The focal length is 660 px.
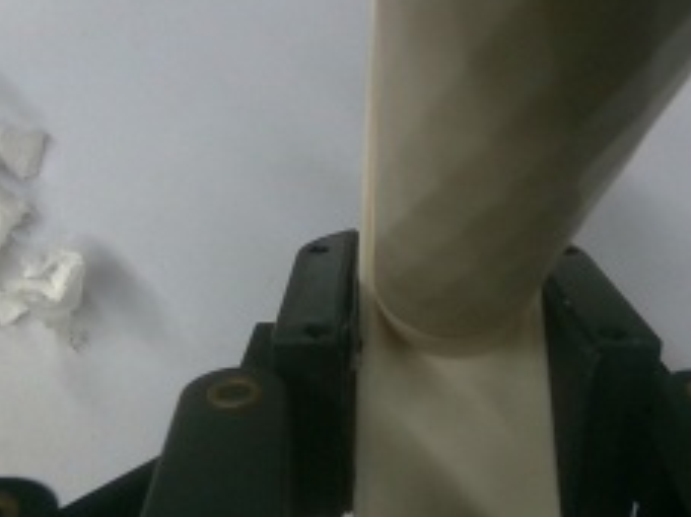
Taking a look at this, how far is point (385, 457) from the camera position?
0.081 m

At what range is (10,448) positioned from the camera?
180 millimetres

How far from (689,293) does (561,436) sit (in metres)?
0.125

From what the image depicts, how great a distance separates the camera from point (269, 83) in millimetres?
222

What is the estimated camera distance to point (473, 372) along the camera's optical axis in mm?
85

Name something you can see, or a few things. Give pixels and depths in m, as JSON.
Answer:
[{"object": "brush handle", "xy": [458, 469], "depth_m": 0.079}]

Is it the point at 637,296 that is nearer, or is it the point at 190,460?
the point at 190,460

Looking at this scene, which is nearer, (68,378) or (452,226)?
(452,226)

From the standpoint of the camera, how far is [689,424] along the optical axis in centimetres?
6.5

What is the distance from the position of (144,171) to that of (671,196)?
163 mm

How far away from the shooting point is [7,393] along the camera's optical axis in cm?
18.6

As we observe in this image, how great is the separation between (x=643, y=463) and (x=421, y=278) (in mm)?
33

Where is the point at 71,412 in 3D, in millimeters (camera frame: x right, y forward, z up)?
(-74, 182, -42)

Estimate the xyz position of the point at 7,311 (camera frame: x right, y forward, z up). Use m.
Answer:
(-0.097, 0.194, -0.015)

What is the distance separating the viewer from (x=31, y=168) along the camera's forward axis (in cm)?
21.3

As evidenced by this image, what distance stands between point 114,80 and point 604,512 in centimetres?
20.5

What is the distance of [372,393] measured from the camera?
0.085 metres
